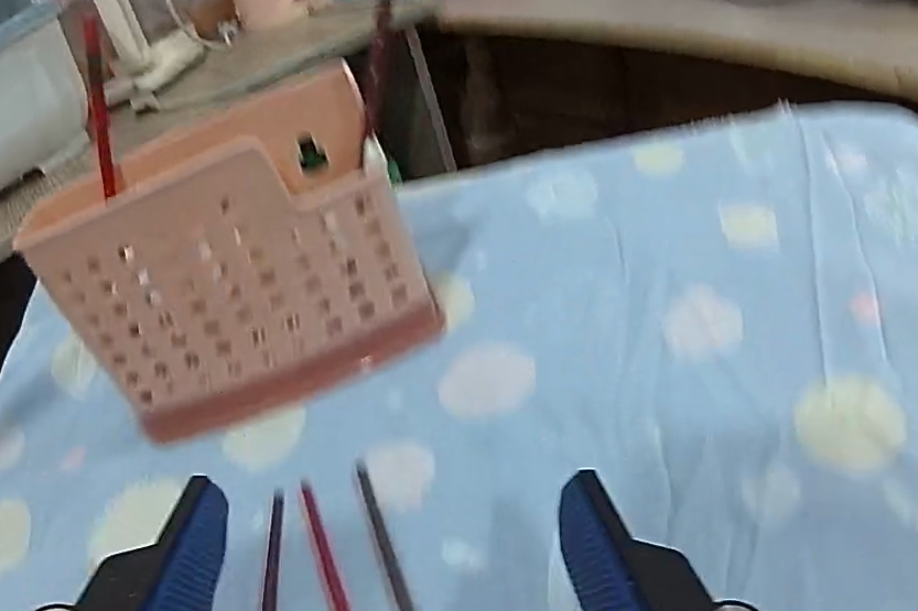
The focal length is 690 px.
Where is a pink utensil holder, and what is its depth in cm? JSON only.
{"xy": [231, 283], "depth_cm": 32.5}
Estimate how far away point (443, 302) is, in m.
0.389
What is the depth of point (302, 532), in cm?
29.8
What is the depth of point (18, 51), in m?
0.617
